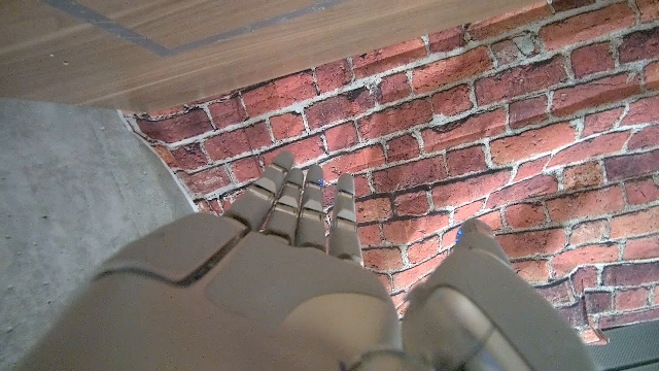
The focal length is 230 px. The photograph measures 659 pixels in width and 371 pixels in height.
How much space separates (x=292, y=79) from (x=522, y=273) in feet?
2.480

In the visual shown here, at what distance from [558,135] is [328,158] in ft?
1.763

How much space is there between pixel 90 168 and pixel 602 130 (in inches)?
41.26

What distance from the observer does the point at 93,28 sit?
21.9 centimetres

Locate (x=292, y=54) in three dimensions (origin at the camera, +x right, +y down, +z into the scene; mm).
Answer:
(-74, -236, 418)

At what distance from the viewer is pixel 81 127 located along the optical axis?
38.8 centimetres

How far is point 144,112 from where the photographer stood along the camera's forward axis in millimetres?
524

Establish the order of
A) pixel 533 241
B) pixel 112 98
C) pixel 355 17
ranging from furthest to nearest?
1. pixel 533 241
2. pixel 112 98
3. pixel 355 17

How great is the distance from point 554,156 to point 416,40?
1.379 feet

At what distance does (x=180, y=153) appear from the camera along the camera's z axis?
1.942ft

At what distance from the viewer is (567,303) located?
0.602 m

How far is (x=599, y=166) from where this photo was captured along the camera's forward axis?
575mm

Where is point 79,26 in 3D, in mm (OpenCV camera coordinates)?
(-235, -143, 212)

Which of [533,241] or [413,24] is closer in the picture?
[413,24]

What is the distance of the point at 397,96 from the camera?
1.913 ft

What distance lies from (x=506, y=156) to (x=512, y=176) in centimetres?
5.5

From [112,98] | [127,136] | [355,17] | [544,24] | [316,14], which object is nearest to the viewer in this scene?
[316,14]

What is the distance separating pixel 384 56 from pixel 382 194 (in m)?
0.321

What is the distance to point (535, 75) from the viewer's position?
517mm

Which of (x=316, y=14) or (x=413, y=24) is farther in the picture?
(x=413, y=24)

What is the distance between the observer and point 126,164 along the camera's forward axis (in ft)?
1.491

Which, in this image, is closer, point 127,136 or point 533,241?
point 127,136

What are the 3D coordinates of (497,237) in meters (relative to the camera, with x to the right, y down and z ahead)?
(0.460, 0.114, 0.641)
